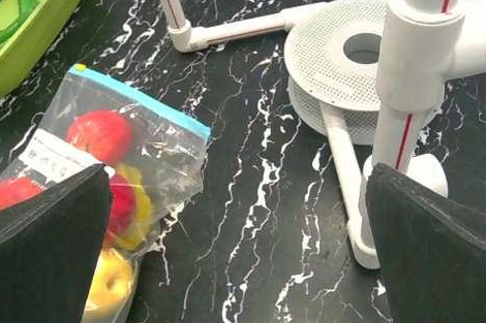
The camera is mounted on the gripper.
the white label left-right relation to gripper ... Left.
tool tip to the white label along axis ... 18.0 cm.
